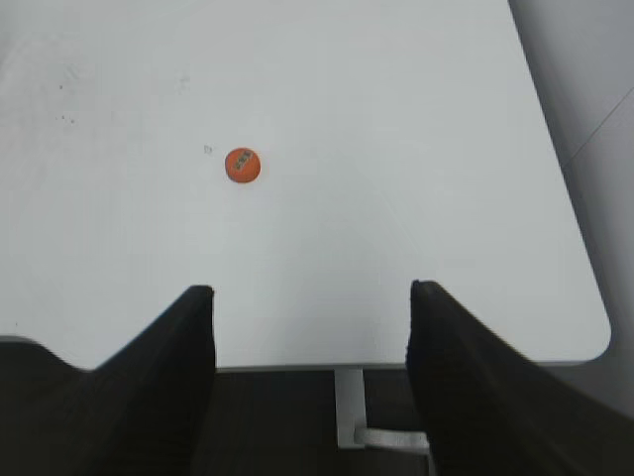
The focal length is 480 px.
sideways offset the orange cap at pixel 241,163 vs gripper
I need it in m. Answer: 0.055 m to the left, roughly.
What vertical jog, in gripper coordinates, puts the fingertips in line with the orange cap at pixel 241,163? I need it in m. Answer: The gripper should go 0.050 m down.
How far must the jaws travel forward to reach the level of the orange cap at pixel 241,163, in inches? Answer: About 11.3 in, forward only.
